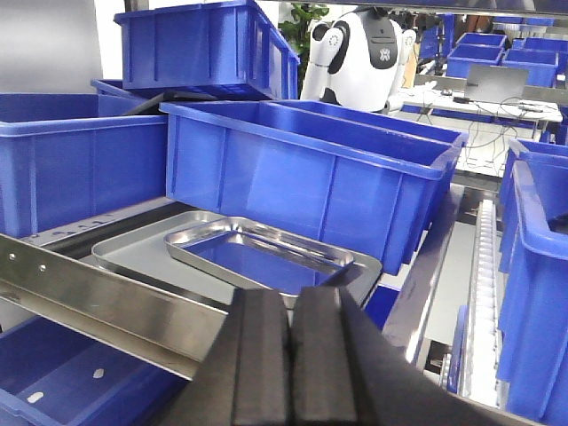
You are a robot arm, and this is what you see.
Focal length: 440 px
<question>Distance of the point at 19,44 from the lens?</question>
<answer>About 113.0 centimetres</answer>
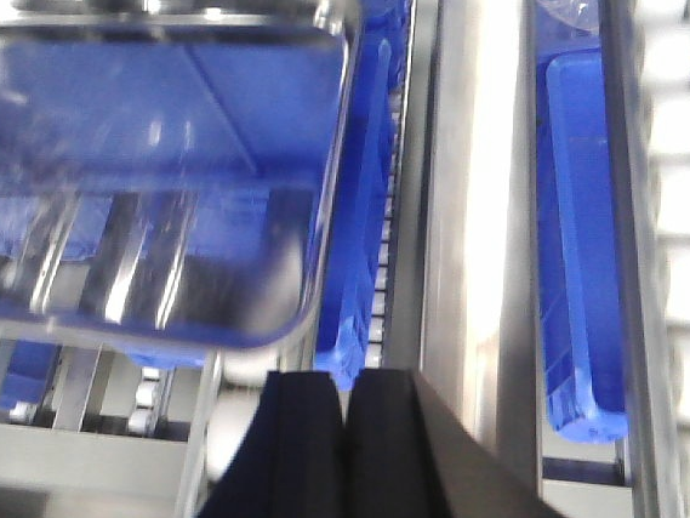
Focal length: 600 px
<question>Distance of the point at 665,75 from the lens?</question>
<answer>About 25.7 centimetres</answer>
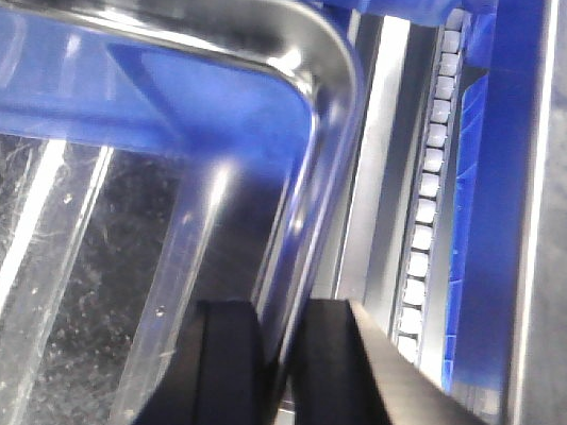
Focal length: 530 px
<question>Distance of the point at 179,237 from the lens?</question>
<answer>About 22.2 centimetres</answer>
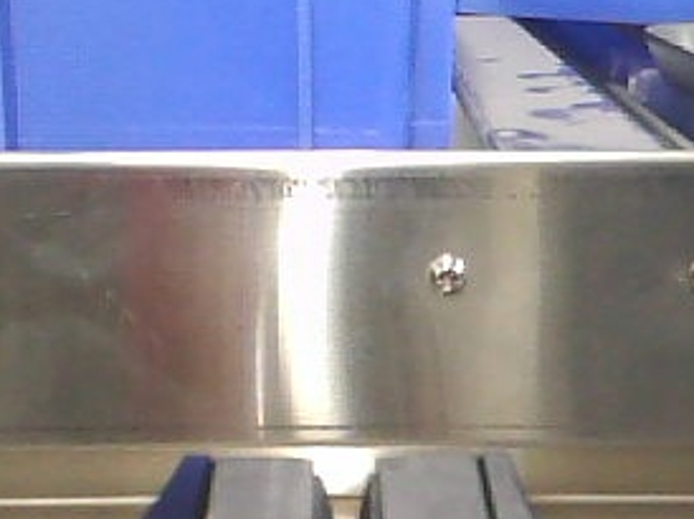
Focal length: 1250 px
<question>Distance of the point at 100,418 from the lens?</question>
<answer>About 27.7 centimetres</answer>
